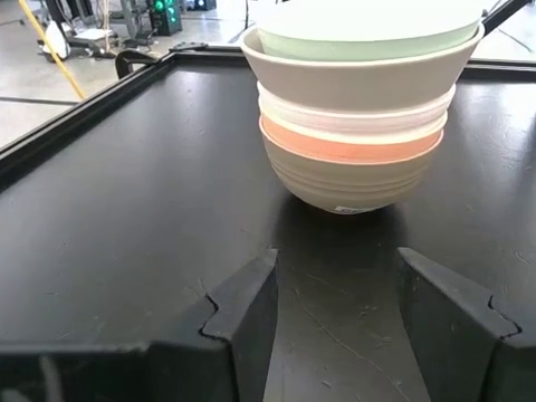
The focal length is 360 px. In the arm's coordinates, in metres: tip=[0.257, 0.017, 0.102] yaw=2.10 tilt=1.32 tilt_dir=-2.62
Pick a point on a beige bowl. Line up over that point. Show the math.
Beige bowl: pixel (381, 85)
Going straight down, the gripper lands: below the picture
Error right in the picture ~ 0.031 m
Error up in the picture ~ 0.127 m
Picture right, in the arm's axes = (cos(yaw), sin(yaw)) = (cos(2.10), sin(2.10)) = (-0.505, 0.863)
Picture up, in the arm's axes = (-sin(yaw), cos(yaw)) = (-0.863, -0.505)
Move = error right * picture right + error up * picture up = 0.031 * (-0.505, 0.863) + 0.127 * (-0.863, -0.505) = (-0.125, -0.037) m
Target = tip + move = (0.257, 0.017) + (-0.125, -0.037) = (0.132, -0.020) m
Length of the move = sqrt((-0.125)**2 + (-0.037)**2) = 0.130 m
Lined up before the move (within 0.02 m)? 0.130 >= 0.02, so no
